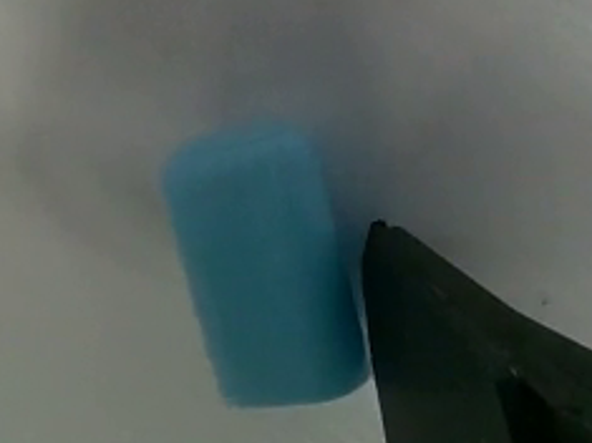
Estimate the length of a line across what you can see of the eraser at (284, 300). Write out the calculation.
True span ≈ 4.1 cm
Edges: (236, 130), (313, 403)
Apparent span = √((313 − 236)² + (403 − 130)²) = 284 px
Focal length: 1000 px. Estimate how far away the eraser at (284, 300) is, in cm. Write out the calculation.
Depth = focal length × true span ÷ apparent span = 1000 × 4.1 ÷ 284 = 14.4 cm
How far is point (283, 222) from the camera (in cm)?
14.1
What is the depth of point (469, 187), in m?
0.142
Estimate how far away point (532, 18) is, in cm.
13.3
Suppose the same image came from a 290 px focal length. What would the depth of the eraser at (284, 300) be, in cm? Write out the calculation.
Depth = focal length × true span ÷ apparent span = 290 × 4.1 ÷ 284 = 4.2 cm
